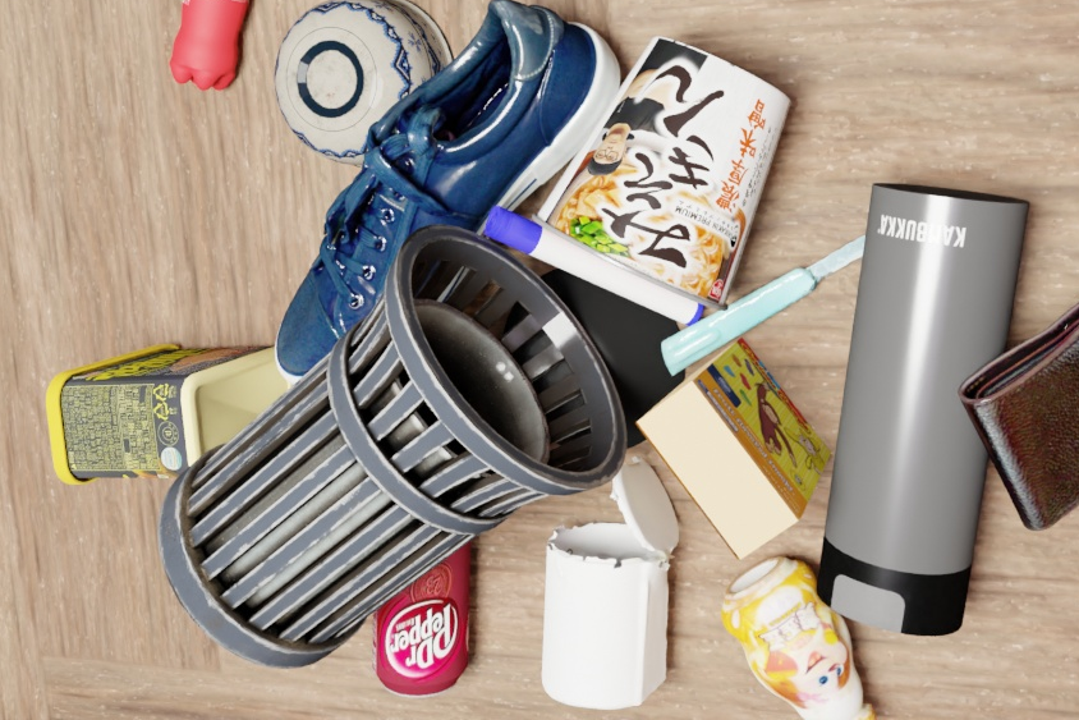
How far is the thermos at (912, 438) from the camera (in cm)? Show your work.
Edges: (952, 190), (886, 629)
Real span across the line of sight ≈ 24.6 cm
Span in pixels = √((952 - 886)² + (629 - 190)²) = 444 px
Focal length ≈ 1170 px
Distance = focal length · real span / span in pixels = 1170 · 24.6 / 444 = 64.8 cm
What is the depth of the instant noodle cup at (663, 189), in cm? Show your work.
Edges: (723, 59), (626, 267)
Real span across the line of sight ≈ 13.0 cm
Span in pixels = √((723 - 626)² + (267 - 59)²) = 230 px
Distance = focal length · real span / span in pixels = 1170 · 13.0 / 230 = 66.1 cm
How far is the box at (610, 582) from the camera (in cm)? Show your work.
Edges: (631, 455), (607, 709)
Real span across the line of sight ≈ 15.8 cm
Span in pixels = √((631 - 607)² + (709 - 455)²) = 255 px
Distance = focal length · real span / span in pixels = 1170 · 15.8 / 255 = 72.5 cm
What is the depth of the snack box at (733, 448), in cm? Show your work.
Edges: (685, 376), (797, 521)
Real span across the line of sight ≈ 10.3 cm
Span in pixels = √((797 - 685)² + (521 - 376)²) = 183 px
Distance = focal length · real span / span in pixels = 1170 · 10.3 / 183 = 65.9 cm
